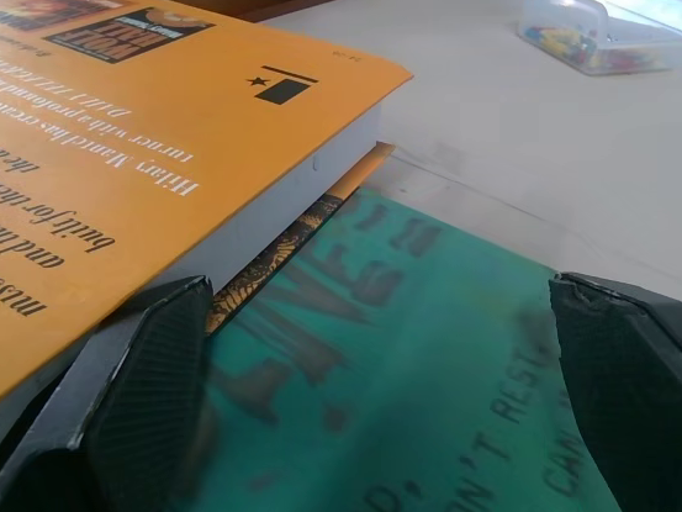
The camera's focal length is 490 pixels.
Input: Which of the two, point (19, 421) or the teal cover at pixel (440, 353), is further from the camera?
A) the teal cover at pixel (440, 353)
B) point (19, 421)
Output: A
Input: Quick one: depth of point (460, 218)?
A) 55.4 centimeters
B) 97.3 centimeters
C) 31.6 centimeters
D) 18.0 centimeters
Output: D
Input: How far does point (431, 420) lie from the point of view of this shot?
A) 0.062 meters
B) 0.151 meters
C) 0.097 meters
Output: C
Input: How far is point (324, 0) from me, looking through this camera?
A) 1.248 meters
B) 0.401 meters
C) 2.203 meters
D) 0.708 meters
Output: B
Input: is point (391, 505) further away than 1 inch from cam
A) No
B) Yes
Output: B
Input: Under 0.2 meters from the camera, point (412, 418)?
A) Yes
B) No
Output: A
